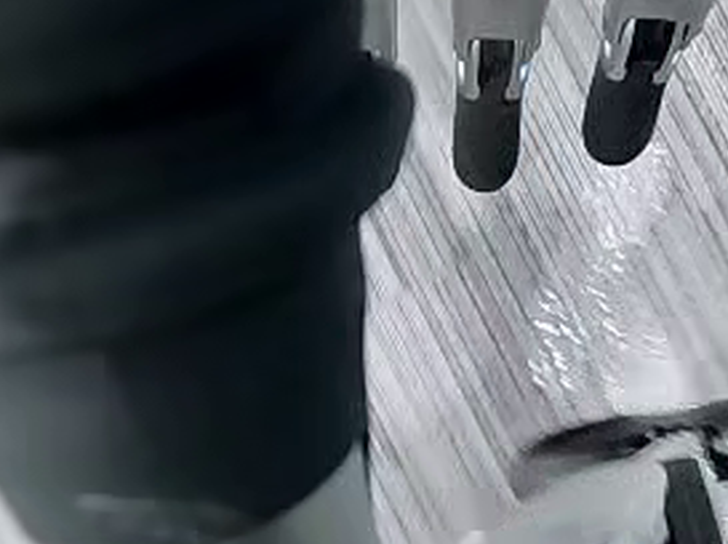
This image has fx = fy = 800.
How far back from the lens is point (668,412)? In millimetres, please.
Maybe 607 millimetres.
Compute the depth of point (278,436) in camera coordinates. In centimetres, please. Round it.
Estimated at 8 centimetres.
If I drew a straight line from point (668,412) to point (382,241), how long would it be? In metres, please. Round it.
I'd say 0.26 metres.
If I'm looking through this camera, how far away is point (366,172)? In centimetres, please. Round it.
I'd estimate 7 centimetres.
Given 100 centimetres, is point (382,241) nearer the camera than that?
yep
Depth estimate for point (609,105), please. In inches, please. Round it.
Roughly 7 inches from the viewpoint.
